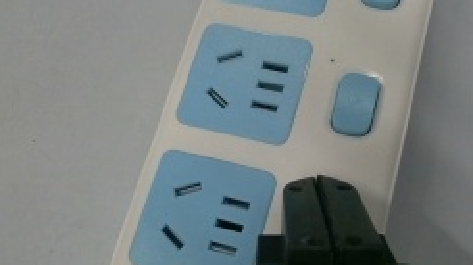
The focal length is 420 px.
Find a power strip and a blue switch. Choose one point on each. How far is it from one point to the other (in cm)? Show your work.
Power strip: pixel (289, 104), depth: about 11.8 cm
Blue switch: pixel (358, 89), depth: about 11.7 cm
Offset in the image plane: about 2.0 cm
Depth offset = 11.8 - 11.7 = 0.1 cm
Distance = sqrt(offset in the image plane^2 + depth offset^2) = sqrt(2.0^2 + 0.1^2) = 2.0 cm
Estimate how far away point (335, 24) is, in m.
0.123
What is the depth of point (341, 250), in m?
0.074
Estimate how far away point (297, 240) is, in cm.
7.6
